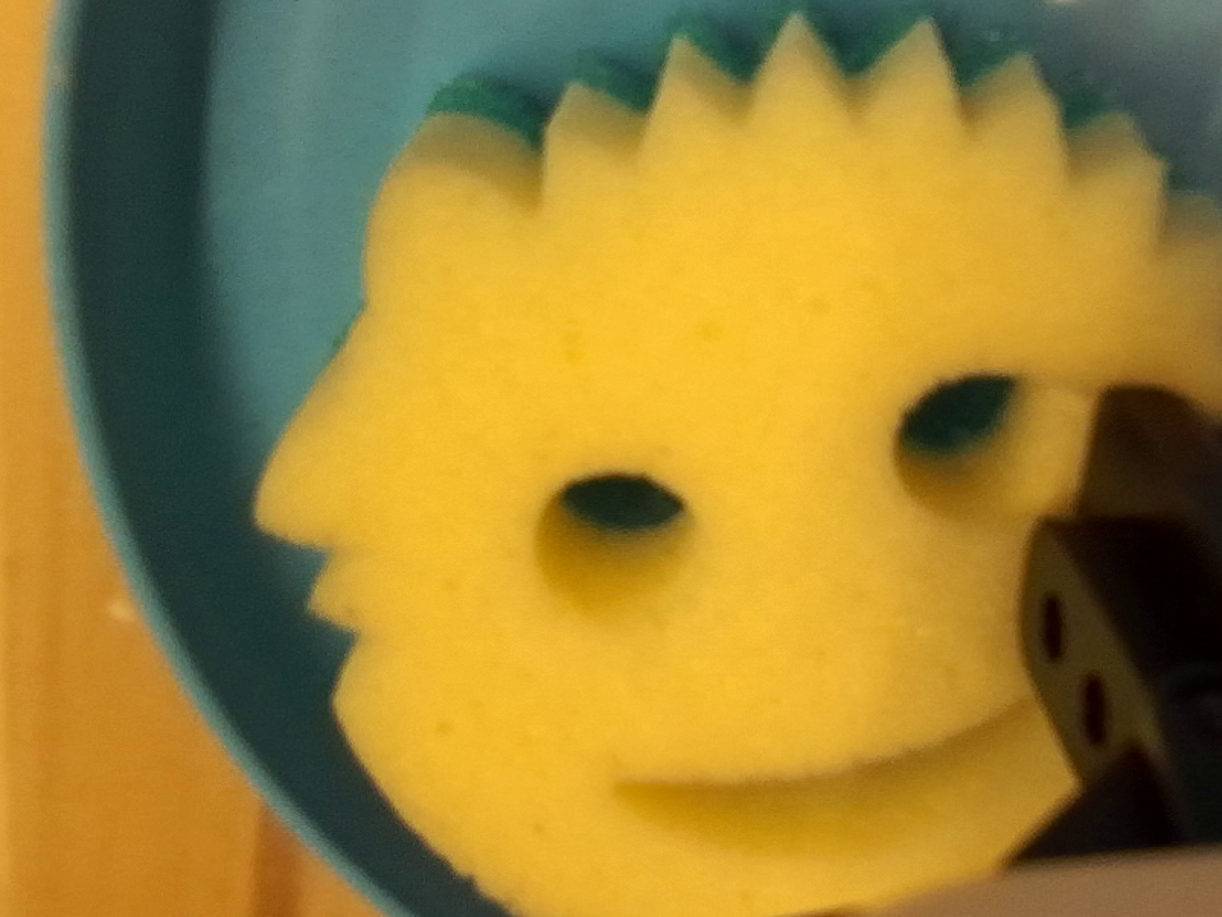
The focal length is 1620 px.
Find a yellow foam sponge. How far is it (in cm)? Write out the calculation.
Position in the image: (680, 457)
Endpoints: (507, 905), (949, 60)
Span in the image = sqrt((949 - 507)**2 + (905 - 60)**2) = 954 px
Actual span ~ 9.7 cm
Distance = focal length * actual span / span in the image = 1620 * 9.7 / 954 = 16.5 cm
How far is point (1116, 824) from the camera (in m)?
0.108
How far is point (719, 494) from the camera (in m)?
0.154
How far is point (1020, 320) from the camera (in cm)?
14.7
